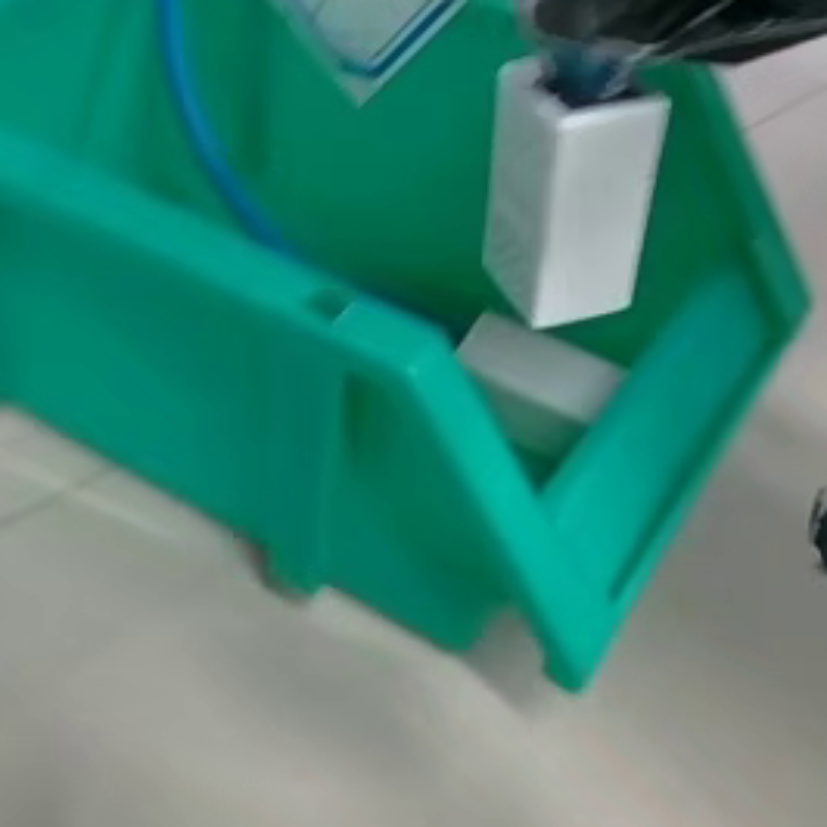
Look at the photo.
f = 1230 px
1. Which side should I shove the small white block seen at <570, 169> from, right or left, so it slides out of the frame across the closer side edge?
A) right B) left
B)
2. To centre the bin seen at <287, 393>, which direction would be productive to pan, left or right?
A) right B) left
B)
